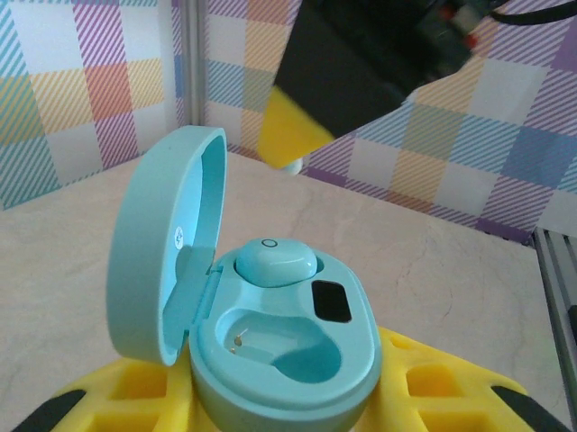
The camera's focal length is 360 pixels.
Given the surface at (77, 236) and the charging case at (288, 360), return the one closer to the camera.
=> The charging case at (288, 360).
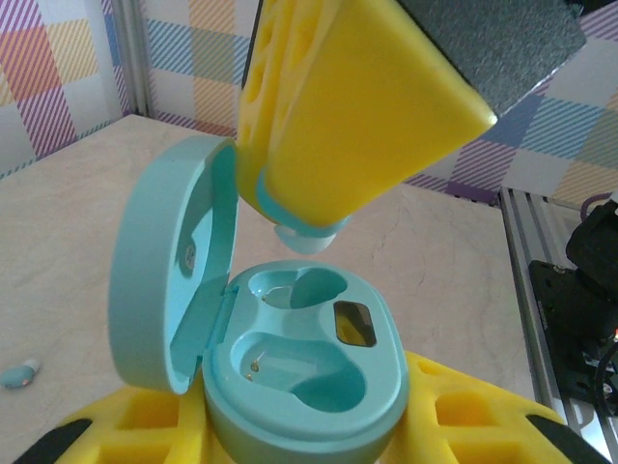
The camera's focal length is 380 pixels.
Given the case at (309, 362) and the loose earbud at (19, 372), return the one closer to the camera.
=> The case.
